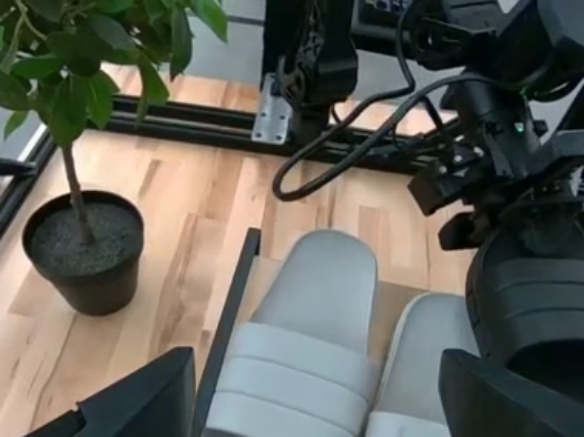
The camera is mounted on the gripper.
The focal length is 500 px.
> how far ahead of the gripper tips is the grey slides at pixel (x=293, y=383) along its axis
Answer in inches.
Roughly 7 inches
